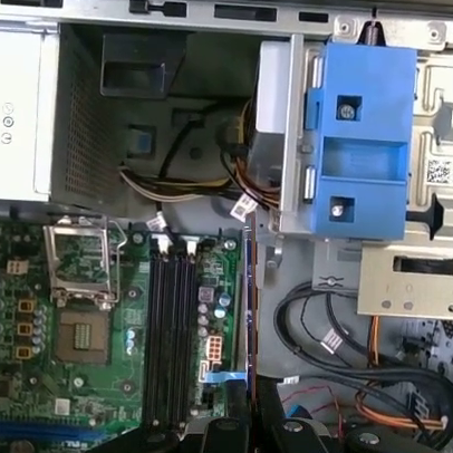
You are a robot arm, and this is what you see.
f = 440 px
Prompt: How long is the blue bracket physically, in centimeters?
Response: That's around 8.1 cm.

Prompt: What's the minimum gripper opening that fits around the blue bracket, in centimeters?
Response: Best guess: 4.1 cm.

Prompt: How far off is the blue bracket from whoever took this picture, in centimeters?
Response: About 19.0 cm.

